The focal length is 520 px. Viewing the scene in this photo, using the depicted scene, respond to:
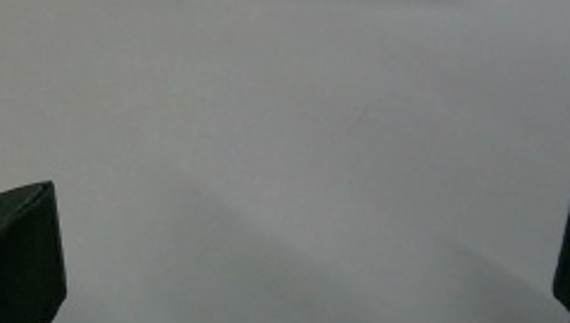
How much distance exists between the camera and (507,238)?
0.398 ft

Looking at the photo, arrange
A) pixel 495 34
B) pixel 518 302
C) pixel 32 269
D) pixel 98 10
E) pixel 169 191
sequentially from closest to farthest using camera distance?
1. pixel 32 269
2. pixel 518 302
3. pixel 169 191
4. pixel 495 34
5. pixel 98 10

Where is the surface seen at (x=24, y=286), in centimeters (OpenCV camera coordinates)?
(-4.0, 1.9, 7.7)

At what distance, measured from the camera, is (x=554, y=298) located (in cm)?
11.3

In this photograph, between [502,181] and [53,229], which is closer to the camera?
[53,229]

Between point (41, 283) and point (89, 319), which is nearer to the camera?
point (41, 283)

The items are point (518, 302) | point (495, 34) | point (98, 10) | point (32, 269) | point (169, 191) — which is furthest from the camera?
point (98, 10)

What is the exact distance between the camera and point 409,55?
0.15 metres

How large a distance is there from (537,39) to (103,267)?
13.6cm

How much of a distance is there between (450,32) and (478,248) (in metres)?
0.07

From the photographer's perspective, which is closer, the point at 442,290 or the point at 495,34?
the point at 442,290

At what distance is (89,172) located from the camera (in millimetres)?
140

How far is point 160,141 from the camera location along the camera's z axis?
0.472ft

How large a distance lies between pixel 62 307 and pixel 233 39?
0.09 meters

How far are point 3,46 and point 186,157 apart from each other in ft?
0.28

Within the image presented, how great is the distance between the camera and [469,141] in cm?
13.6

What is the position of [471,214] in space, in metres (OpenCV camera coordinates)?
(0.044, 0.013, 0.125)

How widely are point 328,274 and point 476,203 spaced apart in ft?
0.13

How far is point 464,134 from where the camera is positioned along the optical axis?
13.7 cm

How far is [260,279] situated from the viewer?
120mm

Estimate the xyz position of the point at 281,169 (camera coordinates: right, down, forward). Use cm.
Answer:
(-0.1, 0.2, 13.6)

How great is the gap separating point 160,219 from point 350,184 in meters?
0.05

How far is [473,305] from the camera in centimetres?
11.4
